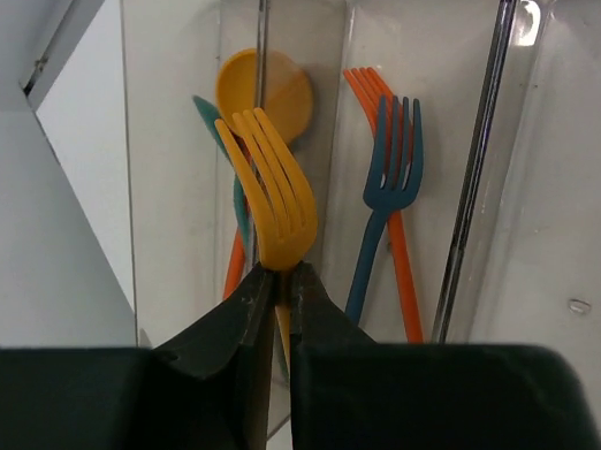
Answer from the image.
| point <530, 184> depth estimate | 17 cm |
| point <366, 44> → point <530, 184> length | 9 cm |
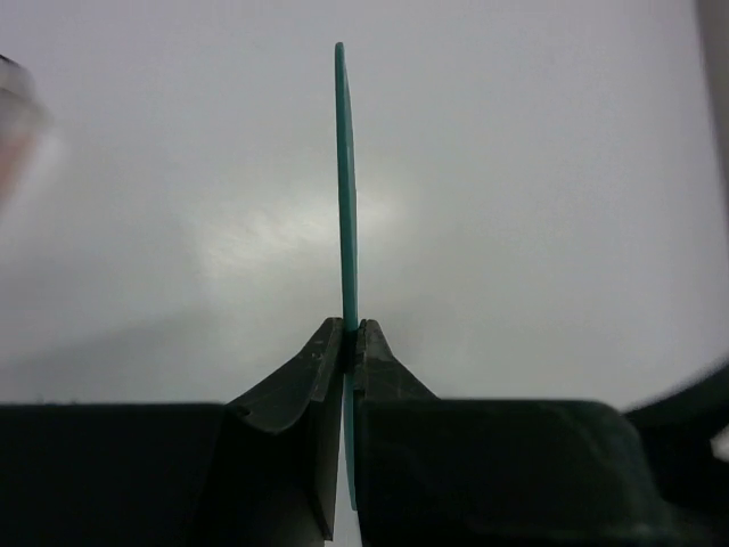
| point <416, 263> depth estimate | 37 cm |
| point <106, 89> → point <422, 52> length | 24 cm |
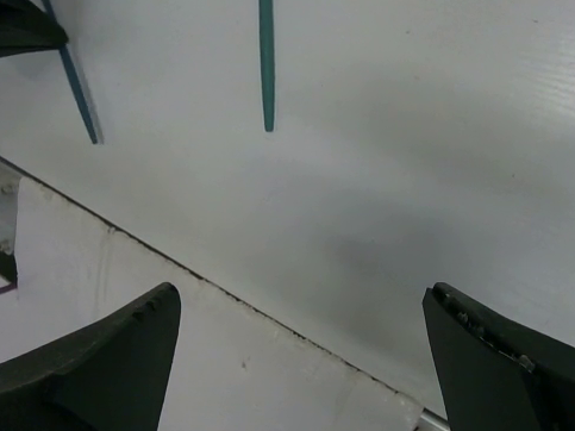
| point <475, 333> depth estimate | 10 cm |
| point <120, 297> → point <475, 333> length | 35 cm |
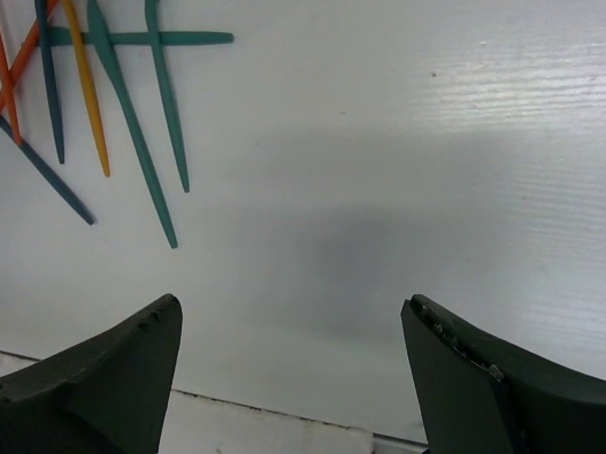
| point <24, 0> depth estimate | 34 cm |
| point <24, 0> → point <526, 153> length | 37 cm |
